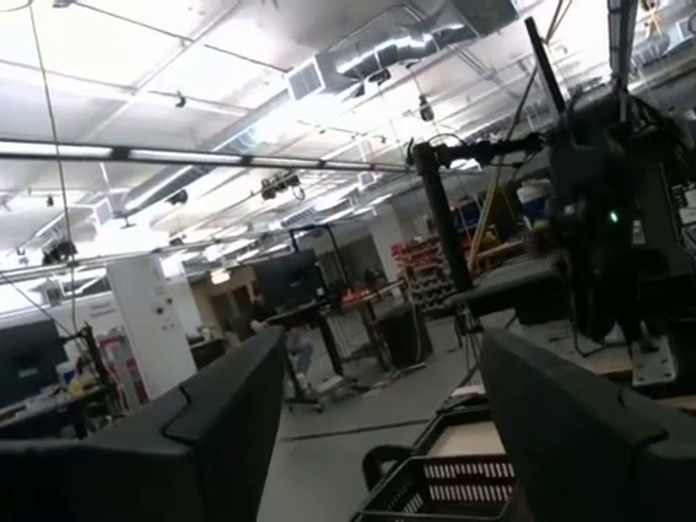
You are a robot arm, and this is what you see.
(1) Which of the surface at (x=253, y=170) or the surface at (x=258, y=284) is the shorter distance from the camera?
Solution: The surface at (x=258, y=284).
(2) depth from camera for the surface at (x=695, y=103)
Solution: About 4.22m.
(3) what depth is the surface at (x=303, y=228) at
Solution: About 5.10m.
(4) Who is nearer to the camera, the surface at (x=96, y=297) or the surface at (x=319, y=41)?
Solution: The surface at (x=319, y=41).
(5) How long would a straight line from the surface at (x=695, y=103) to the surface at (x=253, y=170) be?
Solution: About 4.25m.
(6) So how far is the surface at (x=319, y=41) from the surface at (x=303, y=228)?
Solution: About 1.91m.
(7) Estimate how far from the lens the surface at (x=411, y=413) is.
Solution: About 3.45m.
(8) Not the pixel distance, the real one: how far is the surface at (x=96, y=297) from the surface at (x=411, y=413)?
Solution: About 3.37m.
